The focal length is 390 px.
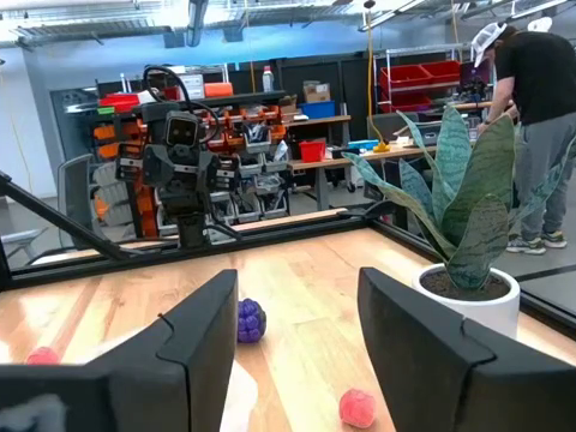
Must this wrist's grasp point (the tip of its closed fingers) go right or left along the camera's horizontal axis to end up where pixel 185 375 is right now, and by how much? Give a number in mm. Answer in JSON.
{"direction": "left", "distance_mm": 18}

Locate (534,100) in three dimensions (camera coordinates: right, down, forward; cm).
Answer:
(138.8, -65.4, 228.3)

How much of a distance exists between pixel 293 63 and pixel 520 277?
3.215m

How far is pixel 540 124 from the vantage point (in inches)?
89.96

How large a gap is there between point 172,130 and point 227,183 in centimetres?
11.9

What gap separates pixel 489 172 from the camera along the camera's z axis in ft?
0.992

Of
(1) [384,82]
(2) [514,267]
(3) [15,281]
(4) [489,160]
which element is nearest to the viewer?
(4) [489,160]

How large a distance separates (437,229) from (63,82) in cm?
562.6

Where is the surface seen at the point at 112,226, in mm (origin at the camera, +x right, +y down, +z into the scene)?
(-1237, 72, 2635)

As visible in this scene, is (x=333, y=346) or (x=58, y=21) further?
(x=58, y=21)

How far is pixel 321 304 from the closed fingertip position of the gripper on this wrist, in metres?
0.430

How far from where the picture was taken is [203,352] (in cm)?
6.6

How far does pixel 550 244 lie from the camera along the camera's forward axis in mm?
2789

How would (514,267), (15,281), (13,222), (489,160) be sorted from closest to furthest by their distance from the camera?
1. (489,160)
2. (15,281)
3. (514,267)
4. (13,222)

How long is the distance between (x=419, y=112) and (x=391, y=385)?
4.352m

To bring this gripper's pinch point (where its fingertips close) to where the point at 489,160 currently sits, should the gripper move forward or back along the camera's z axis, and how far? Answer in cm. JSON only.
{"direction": "forward", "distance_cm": 18.4}

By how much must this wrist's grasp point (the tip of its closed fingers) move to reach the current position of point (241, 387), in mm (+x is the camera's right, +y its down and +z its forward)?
(-48, 148, 266)

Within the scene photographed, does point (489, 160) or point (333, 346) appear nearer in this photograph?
point (489, 160)

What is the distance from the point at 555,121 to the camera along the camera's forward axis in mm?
2263

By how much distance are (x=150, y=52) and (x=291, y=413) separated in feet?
17.584

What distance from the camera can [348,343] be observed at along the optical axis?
0.432 meters

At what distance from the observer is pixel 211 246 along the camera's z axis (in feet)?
2.474

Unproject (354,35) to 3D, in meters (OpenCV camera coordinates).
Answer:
(0.828, -2.273, 4.948)

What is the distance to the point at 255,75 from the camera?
4439 mm

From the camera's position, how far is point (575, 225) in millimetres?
3108

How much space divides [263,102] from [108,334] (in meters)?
1.920

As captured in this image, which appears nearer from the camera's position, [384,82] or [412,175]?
[412,175]
